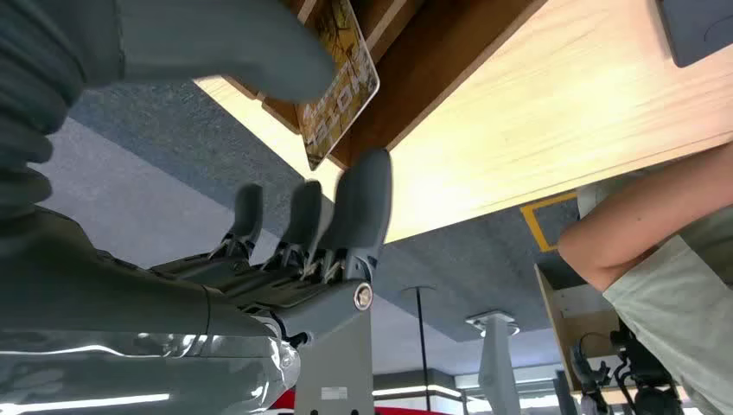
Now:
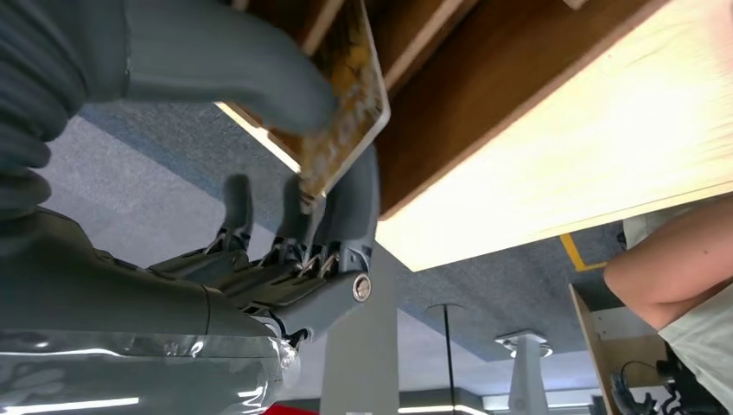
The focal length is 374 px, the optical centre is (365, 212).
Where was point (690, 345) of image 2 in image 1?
[627, 303]
